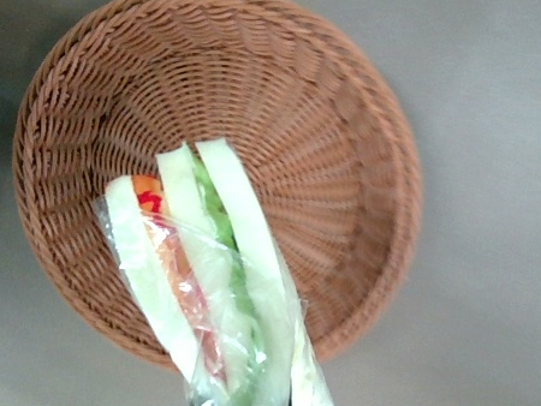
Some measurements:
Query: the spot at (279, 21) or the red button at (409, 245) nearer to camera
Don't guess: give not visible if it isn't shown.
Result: not visible
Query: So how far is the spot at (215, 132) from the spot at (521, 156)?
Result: 23.5 centimeters.
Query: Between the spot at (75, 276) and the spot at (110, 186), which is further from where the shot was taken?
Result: The spot at (75, 276).
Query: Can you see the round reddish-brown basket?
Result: Yes.
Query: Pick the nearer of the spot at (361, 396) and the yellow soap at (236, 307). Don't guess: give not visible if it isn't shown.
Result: not visible
